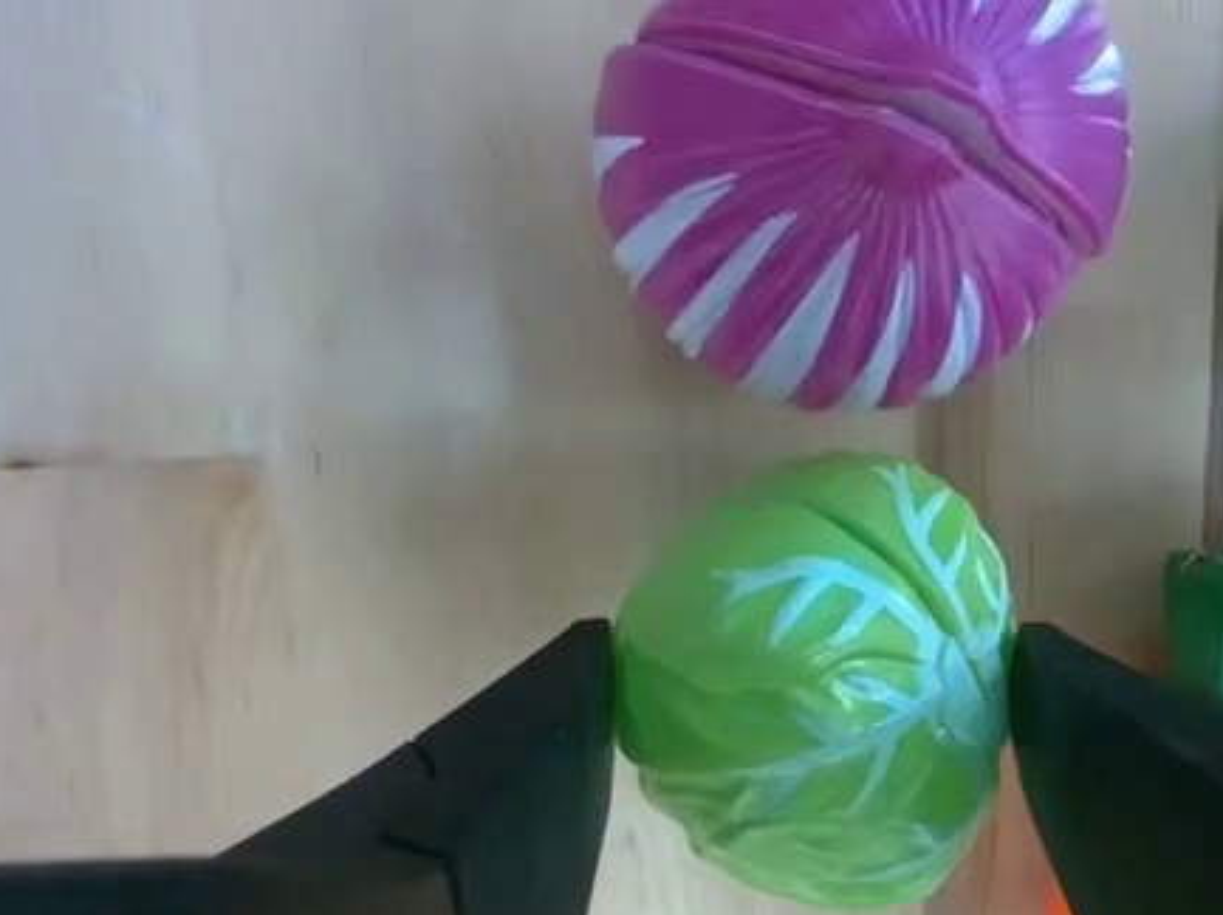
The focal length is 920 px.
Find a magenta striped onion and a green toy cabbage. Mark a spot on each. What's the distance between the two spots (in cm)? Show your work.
Magenta striped onion: at (862, 182), depth ≈ 8.8 cm
Green toy cabbage: at (809, 679), depth ≈ 9.5 cm
Gap in the image plane ≈ 4.9 cm
Depth gap = 9.5 − 8.8 = 0.7 cm
Total distance = √(gap in the image plane² + depth gap²) = √(4.9² + 0.7²) = 4.9 cm
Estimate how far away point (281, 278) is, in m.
0.13
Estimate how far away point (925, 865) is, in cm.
10.2
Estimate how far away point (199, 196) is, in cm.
12.2
